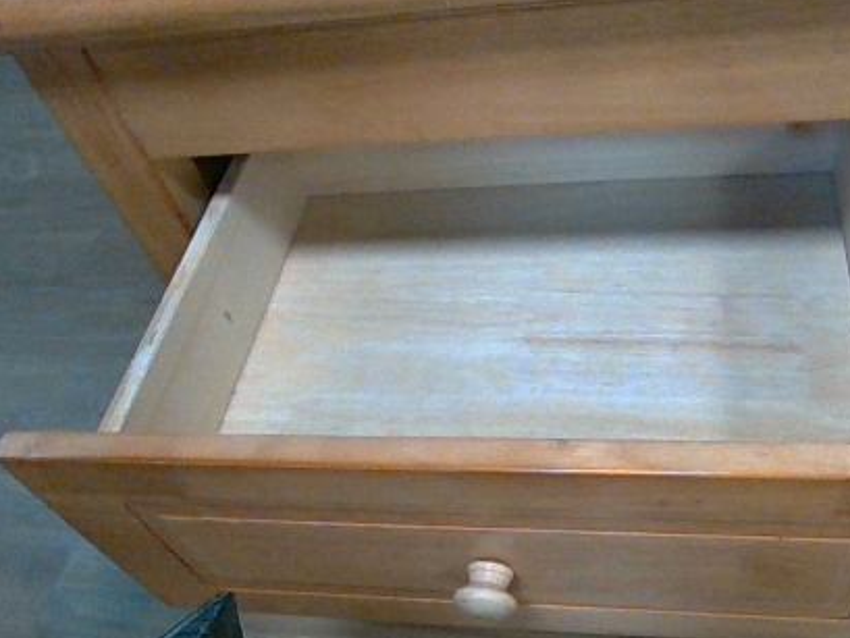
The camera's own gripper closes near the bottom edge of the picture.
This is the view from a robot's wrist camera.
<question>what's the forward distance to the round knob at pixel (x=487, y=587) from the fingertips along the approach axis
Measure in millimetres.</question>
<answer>approximately 183 millimetres</answer>
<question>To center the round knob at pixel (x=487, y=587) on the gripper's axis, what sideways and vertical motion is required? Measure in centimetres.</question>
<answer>left 1.3 centimetres and down 15.3 centimetres</answer>
